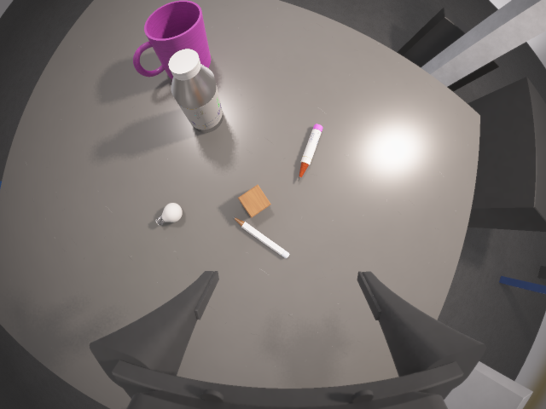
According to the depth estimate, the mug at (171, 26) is 26.8 cm from the camera.
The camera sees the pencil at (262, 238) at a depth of 33.1 cm.
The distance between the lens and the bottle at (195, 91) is 21.9 cm.
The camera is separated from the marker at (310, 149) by 33.6 cm.
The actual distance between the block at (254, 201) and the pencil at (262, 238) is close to 5.6 cm.
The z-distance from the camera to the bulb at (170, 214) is 30.1 cm.
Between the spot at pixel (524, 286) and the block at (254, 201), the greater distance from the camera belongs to the spot at pixel (524, 286).
